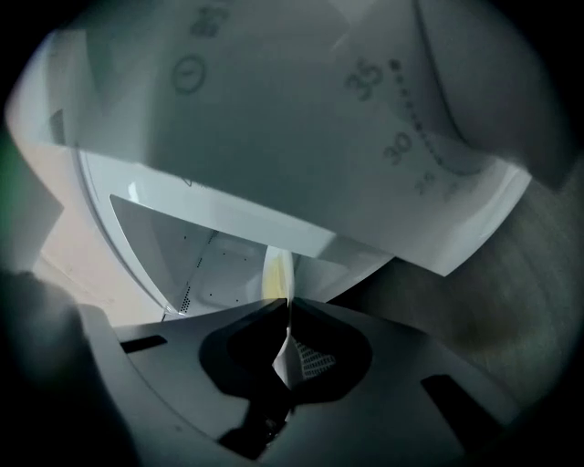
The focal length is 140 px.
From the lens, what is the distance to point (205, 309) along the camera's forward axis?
0.856 ft

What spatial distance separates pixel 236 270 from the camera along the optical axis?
0.382 m

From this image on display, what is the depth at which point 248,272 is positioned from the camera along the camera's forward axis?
1.295ft

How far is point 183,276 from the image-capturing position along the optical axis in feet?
0.839

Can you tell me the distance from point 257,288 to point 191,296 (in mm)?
169

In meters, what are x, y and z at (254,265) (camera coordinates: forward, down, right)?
(0.416, 0.096, -0.115)

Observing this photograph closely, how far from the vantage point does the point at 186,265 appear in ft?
0.877

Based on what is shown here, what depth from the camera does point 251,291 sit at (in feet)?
1.162

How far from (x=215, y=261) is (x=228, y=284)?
77 mm

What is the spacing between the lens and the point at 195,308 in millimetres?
249

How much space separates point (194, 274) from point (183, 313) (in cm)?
10.0

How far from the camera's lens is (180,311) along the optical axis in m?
0.224

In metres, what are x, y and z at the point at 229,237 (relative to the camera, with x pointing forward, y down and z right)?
(0.433, 0.009, -0.203)

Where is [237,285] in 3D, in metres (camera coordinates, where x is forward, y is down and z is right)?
(0.352, 0.137, -0.146)

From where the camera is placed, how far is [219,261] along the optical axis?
36.9 centimetres
